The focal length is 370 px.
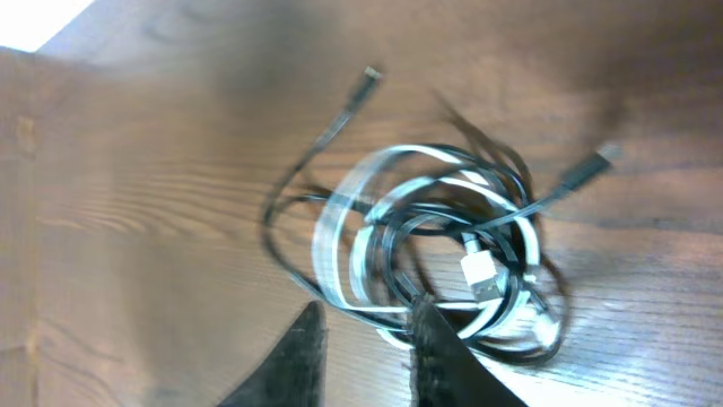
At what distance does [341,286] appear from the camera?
0.904 feet

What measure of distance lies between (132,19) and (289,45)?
1.003 ft

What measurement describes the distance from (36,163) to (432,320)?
3.046 ft

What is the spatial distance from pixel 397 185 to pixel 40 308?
0.853 metres

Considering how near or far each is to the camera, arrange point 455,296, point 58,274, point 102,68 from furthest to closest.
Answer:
point 58,274 → point 102,68 → point 455,296

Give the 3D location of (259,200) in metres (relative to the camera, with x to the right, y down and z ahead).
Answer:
(-0.089, -0.001, 0.329)

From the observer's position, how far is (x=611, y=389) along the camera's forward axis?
7.02 inches

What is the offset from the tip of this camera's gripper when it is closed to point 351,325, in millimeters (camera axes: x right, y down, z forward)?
(-4, 56, 176)

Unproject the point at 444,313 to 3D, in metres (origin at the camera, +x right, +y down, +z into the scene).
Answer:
(0.054, 0.070, 0.228)

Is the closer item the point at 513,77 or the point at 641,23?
the point at 641,23

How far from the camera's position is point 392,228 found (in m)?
0.240

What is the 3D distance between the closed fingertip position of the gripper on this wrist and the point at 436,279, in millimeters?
146

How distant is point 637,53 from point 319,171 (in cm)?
20.4

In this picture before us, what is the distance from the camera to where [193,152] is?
390mm

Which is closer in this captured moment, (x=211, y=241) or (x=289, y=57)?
(x=289, y=57)

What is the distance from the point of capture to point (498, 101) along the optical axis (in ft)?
0.679

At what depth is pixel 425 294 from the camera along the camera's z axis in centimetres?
23.6

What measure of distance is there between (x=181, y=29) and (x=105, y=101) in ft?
0.705

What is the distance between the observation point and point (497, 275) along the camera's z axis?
20.0cm

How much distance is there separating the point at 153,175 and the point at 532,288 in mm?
431

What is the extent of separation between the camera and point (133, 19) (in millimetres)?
467

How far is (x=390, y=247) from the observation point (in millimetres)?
242

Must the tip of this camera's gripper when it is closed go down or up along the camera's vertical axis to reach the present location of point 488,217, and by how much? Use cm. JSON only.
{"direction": "up", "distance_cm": 2.6}

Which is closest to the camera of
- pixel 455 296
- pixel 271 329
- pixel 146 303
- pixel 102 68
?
pixel 455 296

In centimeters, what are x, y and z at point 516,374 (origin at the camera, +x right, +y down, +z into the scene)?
(8.9, 9.7, 20.4)

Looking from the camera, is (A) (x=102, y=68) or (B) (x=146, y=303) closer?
(B) (x=146, y=303)

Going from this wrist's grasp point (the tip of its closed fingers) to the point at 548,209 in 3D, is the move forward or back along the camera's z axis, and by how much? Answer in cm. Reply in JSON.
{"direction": "forward", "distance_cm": 9.8}
